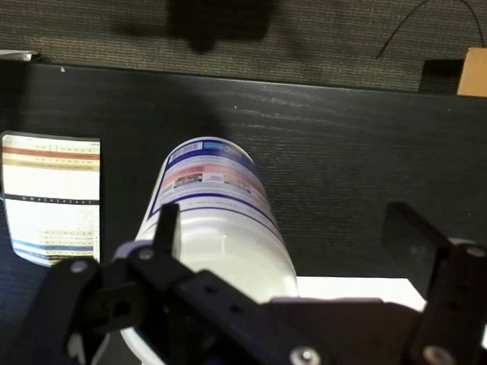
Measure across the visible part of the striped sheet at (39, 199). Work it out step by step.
Physical size ≈ 10.1 cm
Endpoints: (4, 199), (99, 199)
Size in pixels = 99 - 4 = 95 px
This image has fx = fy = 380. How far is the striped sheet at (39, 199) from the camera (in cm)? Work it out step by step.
Distance from the camera = focal length · physical size / size in pixels = 380 · 10.1 / 95 = 40.4 cm
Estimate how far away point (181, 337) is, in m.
0.098
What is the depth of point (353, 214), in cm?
42.3
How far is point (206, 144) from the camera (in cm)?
34.7
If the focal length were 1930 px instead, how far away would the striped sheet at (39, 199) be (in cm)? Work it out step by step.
Distance from the camera = focal length · physical size / size in pixels = 1930 · 10.1 / 95 = 205.2 cm
